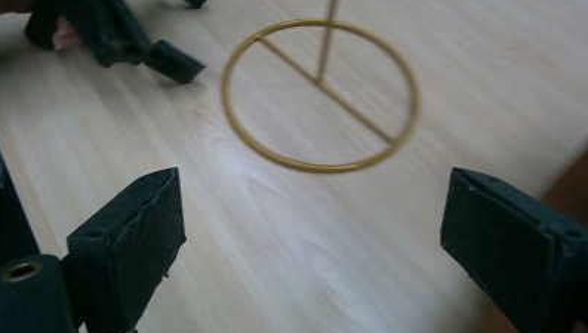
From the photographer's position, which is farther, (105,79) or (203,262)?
(105,79)

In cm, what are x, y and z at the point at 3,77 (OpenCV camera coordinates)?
(-24.0, -7.4, 25.7)

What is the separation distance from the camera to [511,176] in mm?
238

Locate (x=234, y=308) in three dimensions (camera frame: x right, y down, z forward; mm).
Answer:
(-34, 82, 186)

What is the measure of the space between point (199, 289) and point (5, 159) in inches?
6.80

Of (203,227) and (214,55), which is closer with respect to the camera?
(203,227)

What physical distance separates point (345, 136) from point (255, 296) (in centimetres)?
12.9

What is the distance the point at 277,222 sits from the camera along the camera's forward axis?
21.2cm

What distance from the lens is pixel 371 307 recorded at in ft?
0.626

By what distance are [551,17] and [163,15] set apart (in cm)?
39.0

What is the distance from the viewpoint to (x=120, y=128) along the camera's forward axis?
239 mm

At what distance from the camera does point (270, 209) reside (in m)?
0.216

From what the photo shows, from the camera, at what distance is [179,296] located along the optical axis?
0.188 m

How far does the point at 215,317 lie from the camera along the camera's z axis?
7.22 inches

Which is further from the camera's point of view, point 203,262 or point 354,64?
point 354,64

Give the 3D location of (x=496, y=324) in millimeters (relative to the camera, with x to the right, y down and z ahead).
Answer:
(117, 91, 188)

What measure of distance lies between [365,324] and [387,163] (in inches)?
4.33

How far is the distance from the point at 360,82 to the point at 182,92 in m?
0.149

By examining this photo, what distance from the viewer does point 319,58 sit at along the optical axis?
0.923ft

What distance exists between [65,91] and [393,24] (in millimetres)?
298

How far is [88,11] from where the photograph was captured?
0.662 ft
